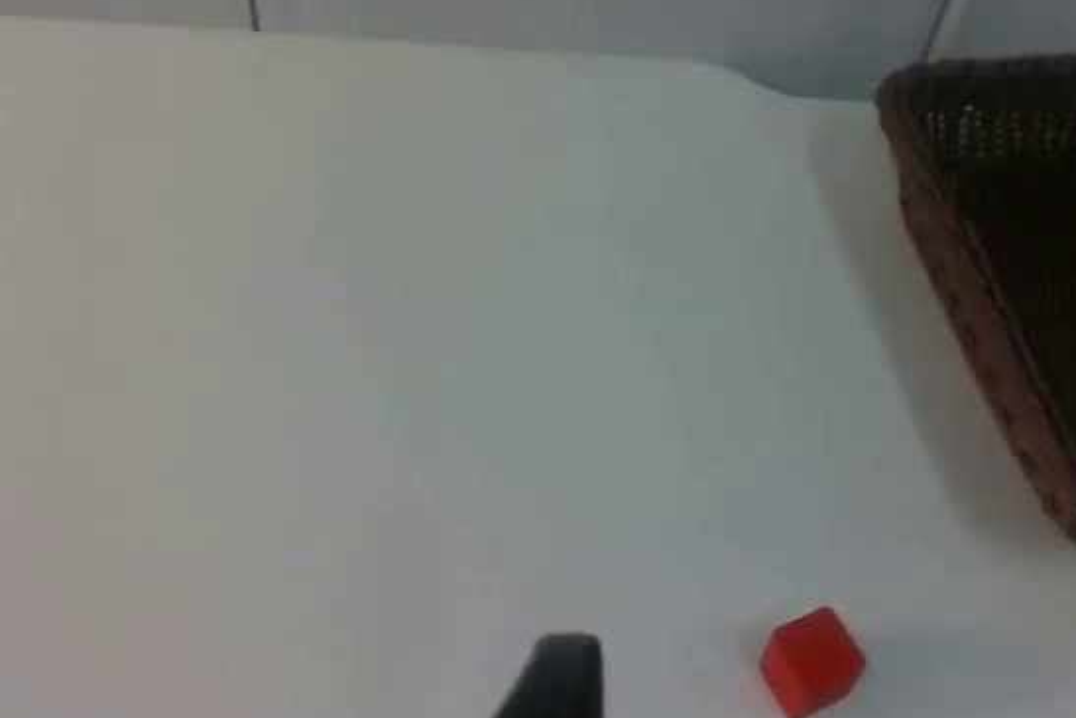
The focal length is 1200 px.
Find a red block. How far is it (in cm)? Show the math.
Pixel: (811, 661)
Opposite edges: (769, 686), (852, 638)
Apparent size = sqrt((852 - 769)^2 + (686 - 638)^2) = 96 px
Physical size ≈ 3.8 cm
Depth = focal length * physical size / apparent size = 1200 * 3.8 / 96 = 47.5 cm
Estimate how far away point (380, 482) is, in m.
0.521
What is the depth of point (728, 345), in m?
0.596
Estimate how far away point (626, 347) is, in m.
0.586
